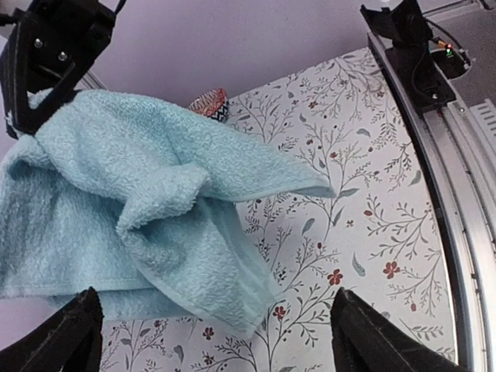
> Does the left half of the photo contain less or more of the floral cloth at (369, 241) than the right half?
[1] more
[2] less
[2] less
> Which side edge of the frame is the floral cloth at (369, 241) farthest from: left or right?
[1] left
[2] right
[1] left
